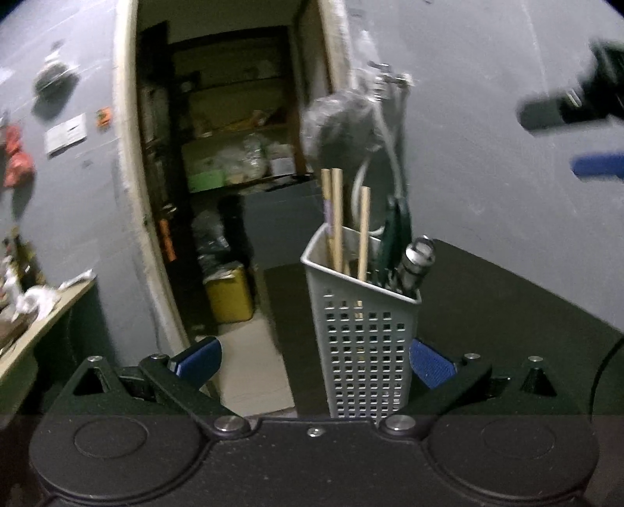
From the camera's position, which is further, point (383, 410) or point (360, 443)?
point (383, 410)

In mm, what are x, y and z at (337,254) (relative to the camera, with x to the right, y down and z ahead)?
(19, -14, 274)

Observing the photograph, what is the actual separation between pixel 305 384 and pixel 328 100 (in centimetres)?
67.6

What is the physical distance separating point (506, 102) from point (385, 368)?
53.5cm

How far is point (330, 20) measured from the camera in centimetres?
73.8

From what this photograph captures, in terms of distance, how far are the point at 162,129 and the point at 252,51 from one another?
0.994 meters

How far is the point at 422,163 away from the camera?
0.752m

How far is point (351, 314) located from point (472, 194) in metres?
0.548

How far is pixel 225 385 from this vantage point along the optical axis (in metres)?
1.294

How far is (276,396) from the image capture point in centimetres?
121.2

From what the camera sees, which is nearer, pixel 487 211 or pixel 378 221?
pixel 487 211

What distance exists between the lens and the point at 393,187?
873 millimetres

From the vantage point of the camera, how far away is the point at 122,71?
616mm

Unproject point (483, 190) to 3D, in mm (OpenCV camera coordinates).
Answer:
(361, -174, 552)

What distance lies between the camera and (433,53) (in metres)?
0.544

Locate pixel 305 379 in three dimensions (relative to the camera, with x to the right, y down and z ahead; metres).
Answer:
(-0.014, 0.129, 0.328)

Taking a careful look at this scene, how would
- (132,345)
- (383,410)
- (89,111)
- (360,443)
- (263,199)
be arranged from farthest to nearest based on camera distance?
(263,199) > (132,345) > (89,111) > (383,410) > (360,443)

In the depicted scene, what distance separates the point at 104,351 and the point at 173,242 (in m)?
0.852

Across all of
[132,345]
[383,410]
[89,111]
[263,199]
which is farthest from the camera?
[263,199]

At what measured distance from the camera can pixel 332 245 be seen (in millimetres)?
274

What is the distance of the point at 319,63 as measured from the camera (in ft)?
4.508

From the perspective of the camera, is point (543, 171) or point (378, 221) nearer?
point (543, 171)

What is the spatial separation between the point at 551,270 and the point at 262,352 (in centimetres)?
141.2
